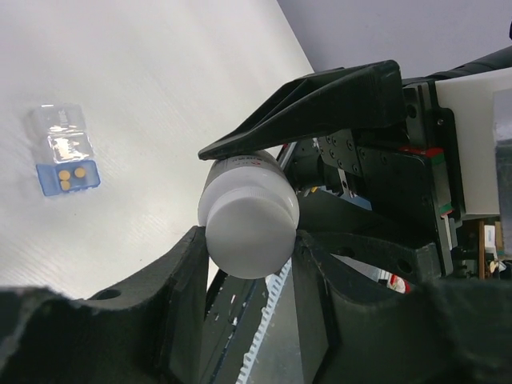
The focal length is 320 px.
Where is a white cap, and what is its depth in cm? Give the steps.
Location: (250, 226)
Opposite edges: (250, 186), (250, 278)
Size in the image = 278 - 186 = 92 px
True size ≈ 4.1 cm
Depth = focal length * true size / size in the image = 320 * 4.1 / 92 = 14.3 cm
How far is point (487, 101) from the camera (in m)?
0.107
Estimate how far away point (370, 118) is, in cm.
12.1
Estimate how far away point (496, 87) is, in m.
0.104
